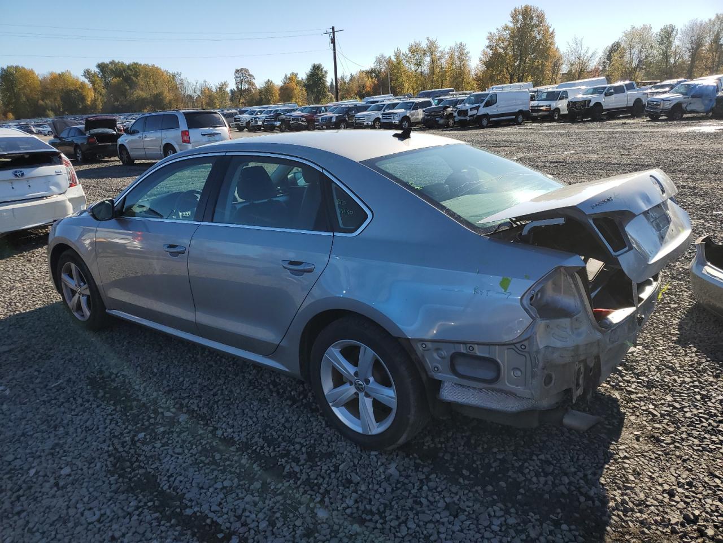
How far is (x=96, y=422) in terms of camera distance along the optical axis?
3150 millimetres

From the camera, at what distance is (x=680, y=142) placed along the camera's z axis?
15.9 meters

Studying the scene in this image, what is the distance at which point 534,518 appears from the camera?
2.22 meters

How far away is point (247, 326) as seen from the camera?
10.2 ft

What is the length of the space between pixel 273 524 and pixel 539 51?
77.8 m

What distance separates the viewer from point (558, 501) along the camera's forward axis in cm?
231

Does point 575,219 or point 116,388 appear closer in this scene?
point 575,219

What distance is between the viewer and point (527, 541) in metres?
2.11

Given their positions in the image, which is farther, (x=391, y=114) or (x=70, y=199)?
(x=391, y=114)

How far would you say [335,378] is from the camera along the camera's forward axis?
2.82 metres

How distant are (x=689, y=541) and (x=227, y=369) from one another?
2895 mm

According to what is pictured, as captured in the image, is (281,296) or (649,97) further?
(649,97)

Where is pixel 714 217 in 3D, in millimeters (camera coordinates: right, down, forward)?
(4714, -720, 6777)

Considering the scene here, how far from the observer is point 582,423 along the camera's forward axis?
2.42 m

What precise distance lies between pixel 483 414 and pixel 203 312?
195cm

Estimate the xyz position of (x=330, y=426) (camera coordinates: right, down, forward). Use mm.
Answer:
(-184, 910, 2980)

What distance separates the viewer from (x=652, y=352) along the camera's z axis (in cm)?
355

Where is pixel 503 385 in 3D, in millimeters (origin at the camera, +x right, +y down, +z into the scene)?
(617, 494, 2205)

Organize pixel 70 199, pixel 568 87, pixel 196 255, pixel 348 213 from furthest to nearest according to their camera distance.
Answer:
pixel 568 87 → pixel 70 199 → pixel 196 255 → pixel 348 213

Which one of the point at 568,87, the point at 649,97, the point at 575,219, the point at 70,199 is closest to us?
the point at 575,219

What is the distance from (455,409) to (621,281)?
1.17m

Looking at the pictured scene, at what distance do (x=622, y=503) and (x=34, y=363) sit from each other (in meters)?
4.13

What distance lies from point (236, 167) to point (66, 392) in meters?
1.97
